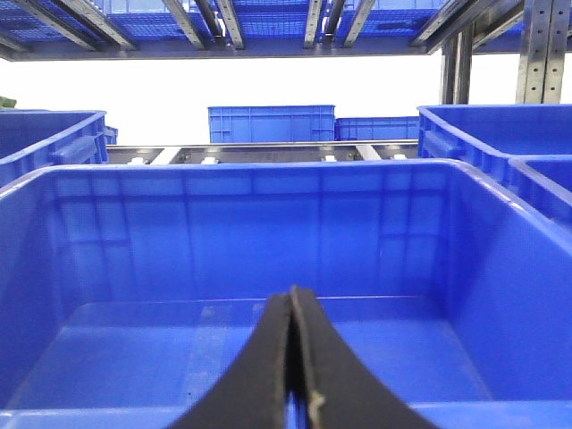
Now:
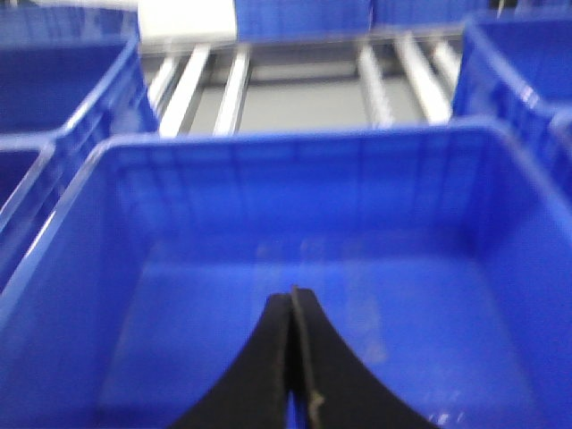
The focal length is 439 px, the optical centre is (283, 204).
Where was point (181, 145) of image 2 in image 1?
[129, 170]
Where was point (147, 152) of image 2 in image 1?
[89, 180]
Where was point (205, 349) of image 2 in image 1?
hidden
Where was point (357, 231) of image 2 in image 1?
[318, 291]
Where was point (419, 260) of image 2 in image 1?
[388, 320]
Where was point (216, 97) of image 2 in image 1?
hidden
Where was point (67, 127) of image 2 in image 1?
[9, 158]
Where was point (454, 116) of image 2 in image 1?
hidden
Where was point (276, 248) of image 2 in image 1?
[226, 309]
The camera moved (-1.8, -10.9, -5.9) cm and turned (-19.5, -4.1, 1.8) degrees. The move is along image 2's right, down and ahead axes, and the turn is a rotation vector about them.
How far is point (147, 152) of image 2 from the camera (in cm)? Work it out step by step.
Match in image 1: (89, 180)
Lens distortion: small
Corrected for the turn = (89, 180) rotated by (19.5, 4.1, -1.8) degrees = (109, 30)
Disparity in y = 30 - 152 = -122 px
Pixels from centre = 30 - 204 = -174 px
Depth = (focal length * move down - pixels from centre * move ahead) / disparity = (439 * (-10.9) - (-174) * (-5.9)) / (-122) = (-4785.1 - 1026.6) / (-122) = -5811.7 / (-122) = 47.6 cm
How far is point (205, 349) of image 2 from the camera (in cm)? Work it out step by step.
Match in image 1: hidden, so can't triangulate
Estimated depth ≈ 46.5 cm
